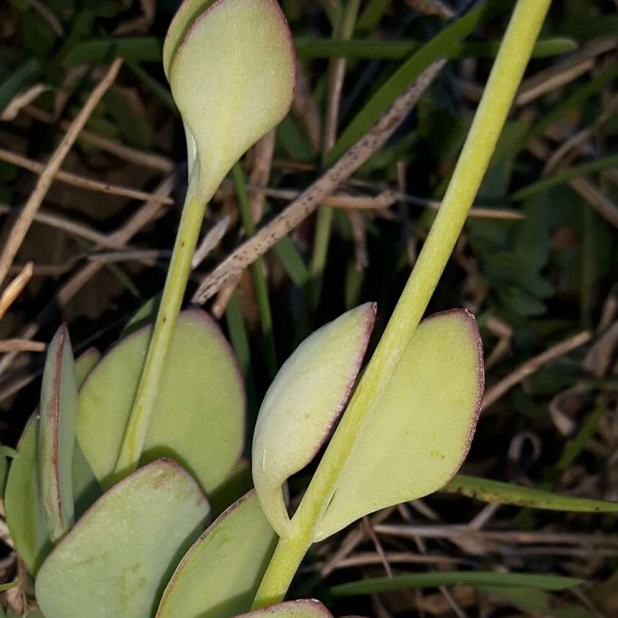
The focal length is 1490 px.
- Range to the upright stem at pixel (x=160, y=338)? Round it. Don't use digits.
- twenty-six centimetres
- Range to the thin dry stalk at pixel (x=39, y=193)? Round it. Don't use digits.
- thirty-three centimetres
- Range to the spot at (x=492, y=253)? Round it. Don't use digits.
- thirty-eight centimetres
- Range to the spot at (x=424, y=381)? Round it. Don't use digits.
- twenty-two centimetres
